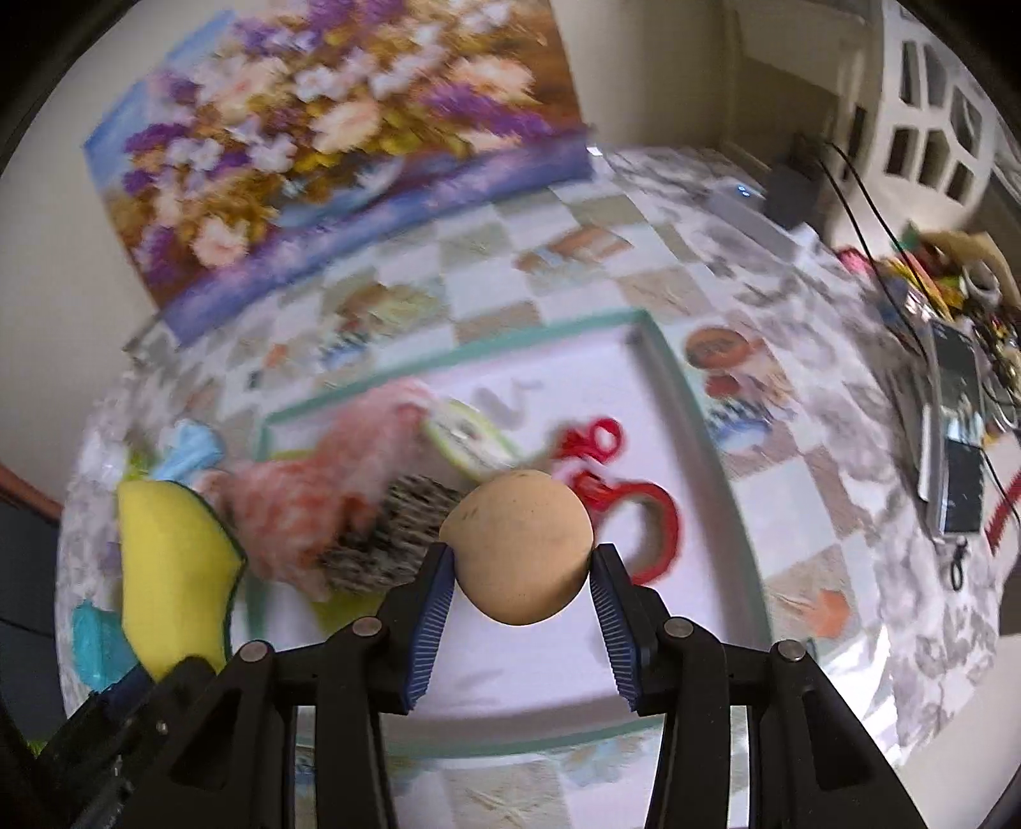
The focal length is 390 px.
1. What does the tan ball measure across? (in cm)
4.6
2. Work out how far the desk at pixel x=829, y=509 is from the camera's viewpoint. (in cm)
18.6
3. Which is further into the scene, the pink fluffy cloth or the tan ball?
pink fluffy cloth
4. camera to the black-and-white scrubber distance pls
(in cm)
18.7
